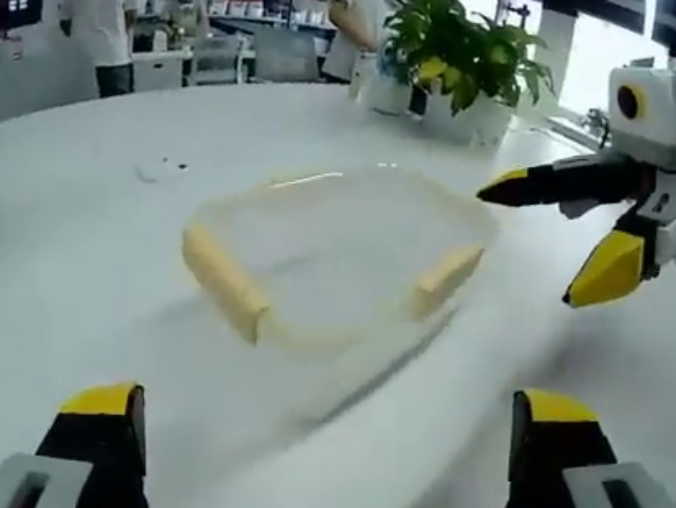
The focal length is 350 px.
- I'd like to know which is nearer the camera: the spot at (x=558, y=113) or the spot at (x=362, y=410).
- The spot at (x=362, y=410).
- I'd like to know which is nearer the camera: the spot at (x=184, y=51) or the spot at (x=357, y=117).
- The spot at (x=357, y=117).
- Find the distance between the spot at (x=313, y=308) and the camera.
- 224 mm.
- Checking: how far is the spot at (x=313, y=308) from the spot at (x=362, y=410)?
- 79 mm.
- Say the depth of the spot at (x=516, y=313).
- 247 mm.
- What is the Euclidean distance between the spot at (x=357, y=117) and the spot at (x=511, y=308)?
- 604 mm.
